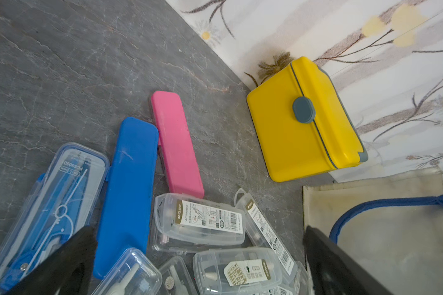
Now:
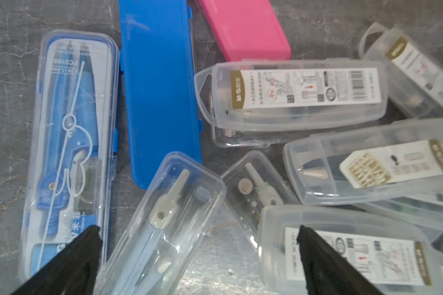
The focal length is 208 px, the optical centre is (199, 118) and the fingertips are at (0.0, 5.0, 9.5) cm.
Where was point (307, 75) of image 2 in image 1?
[212, 210]
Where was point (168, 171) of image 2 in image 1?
[123, 263]
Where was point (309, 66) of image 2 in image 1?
[213, 205]
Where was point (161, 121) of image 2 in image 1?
[126, 224]
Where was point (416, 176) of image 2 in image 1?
[256, 280]
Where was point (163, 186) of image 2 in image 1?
[116, 276]
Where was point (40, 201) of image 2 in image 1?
[6, 281]
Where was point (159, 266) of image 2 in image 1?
out of view
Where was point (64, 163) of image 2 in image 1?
[43, 246]
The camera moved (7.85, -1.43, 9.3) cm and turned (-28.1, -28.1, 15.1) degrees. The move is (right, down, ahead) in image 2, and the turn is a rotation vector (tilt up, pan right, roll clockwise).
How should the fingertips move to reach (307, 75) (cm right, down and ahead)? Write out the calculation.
Same point in image 1: (212, 210)
Lens distortion: small
Corrected for the turn = (212, 210) rotated by (28.1, 28.1, -15.1) degrees = (335, 86)
Parallax in x = 335 - 307 = 28 px
Pixels from centre = 335 - 199 = 136 px
Depth = (focal length * move right - pixels from centre * move ahead) / parallax = (208 * 7.85 - 136 * 9.3) / 28 = (1632.8 - 1264.8) / 28 = 368 / 28 = 13.1 cm
Right of the camera = (x - centre x) * depth / focal length = (307 - 199) * 13.1 / 208 = 6.8 cm
Down from the camera = (y - centre y) * depth / focal length = (75 - 118) * 13.1 / 208 = -2.7 cm
From the fingertips = (right, down, depth) - fingertips = (6.8, -2.7, 13.1) - (0.0, 5.0, 9.5) = (6.8, -7.7, 3.6) cm
If I closed now, would that point be between the fingertips? no
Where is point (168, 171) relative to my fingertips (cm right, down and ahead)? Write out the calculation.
Same point in image 1: (123, 263)
Lens distortion: small
Corrected for the turn = (123, 263) rotated by (28.1, 28.1, -15.1) degrees = (254, 140)
Parallax in x = 254 - 168 = 86 px
Pixels from centre = 254 - 199 = 55 px
Depth = (focal length * move right - pixels from centre * move ahead) / parallax = (208 * 7.85 - 55 * 9.3) / 86 = (1632.8 - 511.5) / 86 = 1121.3 / 86 = 13.0 cm
Right of the camera ≈ -1.9 cm
Down from the camera ≈ 3.1 cm
From the fingertips = (right, down, depth) - fingertips = (-1.9, 3.1, 13.0) - (0.0, 5.0, 9.5) = (-1.9, -1.9, 3.5) cm
If I closed now, would that point be between the fingertips? no
